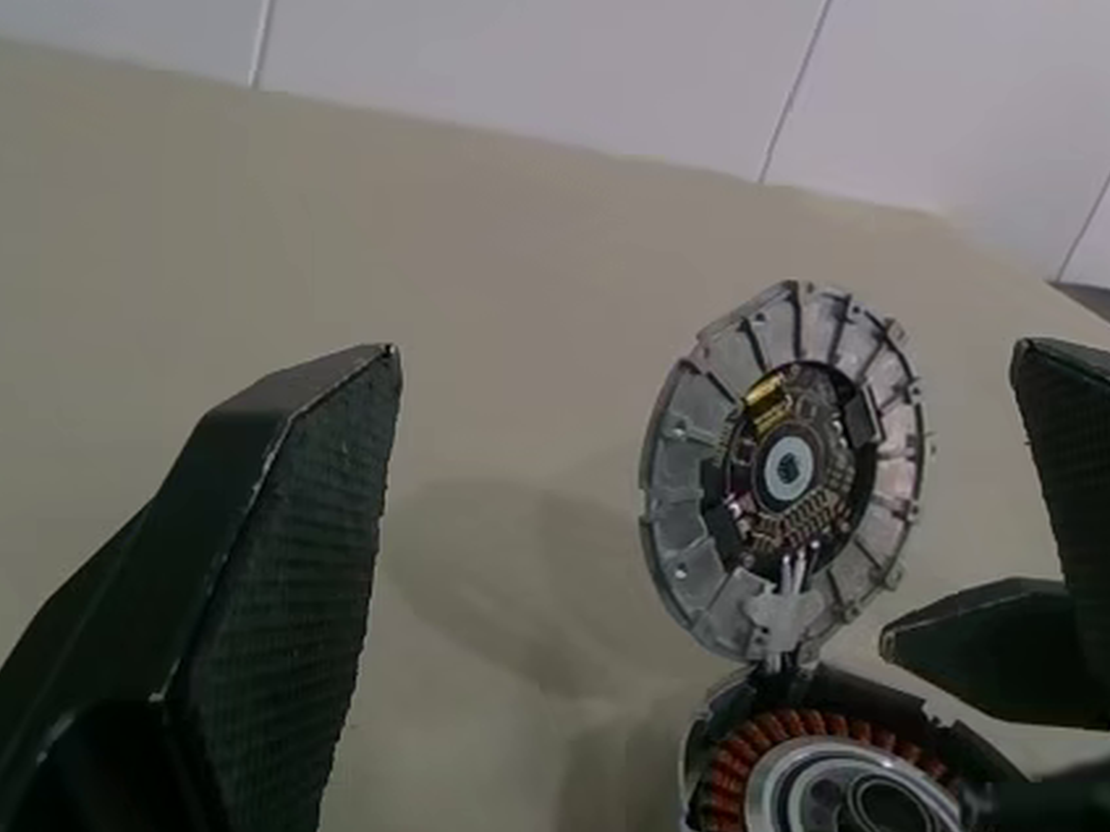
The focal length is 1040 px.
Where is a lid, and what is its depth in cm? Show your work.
Location: (784, 461)
Edge pixels: (736, 657), (828, 289)
Span in the image = √((828 − 736)² + (657 − 289)²) = 379 px
Actual span ≈ 8.8 cm
Depth = focal length × actual span ÷ span in the image = 1040 × 8.8 ÷ 379 = 24.1 cm
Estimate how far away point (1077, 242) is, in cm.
101.0
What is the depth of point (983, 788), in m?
0.220
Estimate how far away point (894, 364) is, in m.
0.261
